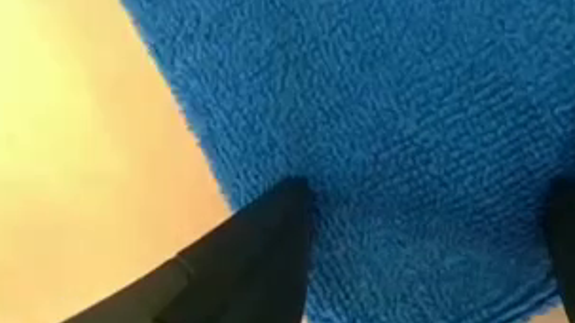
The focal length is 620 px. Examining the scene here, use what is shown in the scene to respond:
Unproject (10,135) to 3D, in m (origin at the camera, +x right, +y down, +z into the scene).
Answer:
(-0.064, -0.006, 0.154)

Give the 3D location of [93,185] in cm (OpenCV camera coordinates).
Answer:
(-4.3, 0.5, 14.8)

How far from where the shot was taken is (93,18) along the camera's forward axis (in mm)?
139

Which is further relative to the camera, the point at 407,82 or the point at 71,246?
the point at 71,246

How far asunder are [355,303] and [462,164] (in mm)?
34

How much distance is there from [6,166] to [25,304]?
0.113 ft

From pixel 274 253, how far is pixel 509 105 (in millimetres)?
52

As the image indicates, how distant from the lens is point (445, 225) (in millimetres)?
112

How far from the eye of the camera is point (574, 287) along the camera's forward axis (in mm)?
91

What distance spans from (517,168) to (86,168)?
95mm

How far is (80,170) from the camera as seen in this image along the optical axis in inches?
5.84

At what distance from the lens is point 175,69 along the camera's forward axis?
0.411ft

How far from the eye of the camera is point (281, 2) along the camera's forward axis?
116mm

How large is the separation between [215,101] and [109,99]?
3.1 centimetres

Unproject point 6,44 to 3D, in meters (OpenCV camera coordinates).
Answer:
(-0.063, -0.027, 0.149)

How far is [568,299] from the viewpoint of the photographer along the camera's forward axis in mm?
93

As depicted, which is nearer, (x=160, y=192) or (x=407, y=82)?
(x=407, y=82)

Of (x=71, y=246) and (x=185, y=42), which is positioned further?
(x=71, y=246)

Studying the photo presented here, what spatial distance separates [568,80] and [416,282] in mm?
47

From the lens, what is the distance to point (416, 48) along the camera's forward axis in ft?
0.356

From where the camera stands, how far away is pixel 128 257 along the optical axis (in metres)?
0.148
